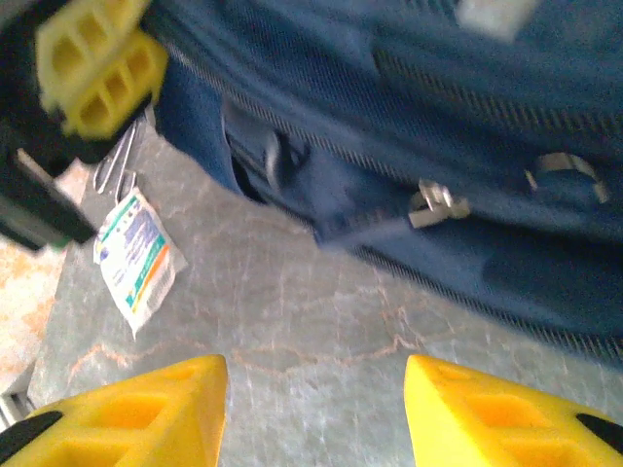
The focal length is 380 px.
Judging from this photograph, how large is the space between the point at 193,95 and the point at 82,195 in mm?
421

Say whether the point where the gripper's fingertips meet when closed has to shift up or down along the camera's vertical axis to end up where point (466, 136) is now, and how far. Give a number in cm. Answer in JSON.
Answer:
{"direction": "up", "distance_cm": 6.1}

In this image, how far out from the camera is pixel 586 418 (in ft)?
0.205

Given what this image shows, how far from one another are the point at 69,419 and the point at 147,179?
1.182 ft

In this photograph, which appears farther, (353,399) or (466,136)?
(353,399)

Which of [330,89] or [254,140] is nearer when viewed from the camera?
[330,89]

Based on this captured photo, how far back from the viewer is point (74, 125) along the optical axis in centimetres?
11.6

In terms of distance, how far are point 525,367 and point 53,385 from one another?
1.619ft

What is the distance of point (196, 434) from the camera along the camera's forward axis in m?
0.072

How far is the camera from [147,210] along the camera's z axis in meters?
0.372

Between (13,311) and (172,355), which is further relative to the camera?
(13,311)

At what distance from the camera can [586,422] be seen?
62 millimetres

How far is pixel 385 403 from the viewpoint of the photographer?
7.93 inches

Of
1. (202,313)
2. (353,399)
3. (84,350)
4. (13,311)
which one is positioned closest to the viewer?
(353,399)

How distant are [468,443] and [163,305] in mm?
321

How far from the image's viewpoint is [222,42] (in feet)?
0.378

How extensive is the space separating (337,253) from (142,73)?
0.144 m

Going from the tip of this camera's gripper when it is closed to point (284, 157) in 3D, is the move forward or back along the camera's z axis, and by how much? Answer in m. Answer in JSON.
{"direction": "forward", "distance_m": 0.042}

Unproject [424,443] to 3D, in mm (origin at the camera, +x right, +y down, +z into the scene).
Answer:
(23, 44, 78)

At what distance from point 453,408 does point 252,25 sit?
0.366 feet

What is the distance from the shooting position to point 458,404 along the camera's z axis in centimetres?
6.7

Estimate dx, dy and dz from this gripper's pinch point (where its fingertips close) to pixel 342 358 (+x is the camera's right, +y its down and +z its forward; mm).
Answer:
(15, 40, 128)

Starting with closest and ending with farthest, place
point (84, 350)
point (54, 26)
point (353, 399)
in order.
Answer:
point (54, 26) < point (353, 399) < point (84, 350)

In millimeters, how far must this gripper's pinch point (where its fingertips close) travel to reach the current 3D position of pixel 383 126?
68

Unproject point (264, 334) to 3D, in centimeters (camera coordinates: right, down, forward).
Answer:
(-3.5, 7.1, 26.0)

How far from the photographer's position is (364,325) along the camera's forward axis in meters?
0.217

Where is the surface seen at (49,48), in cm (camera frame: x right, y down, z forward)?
(-7.1, -4.9, 10.1)
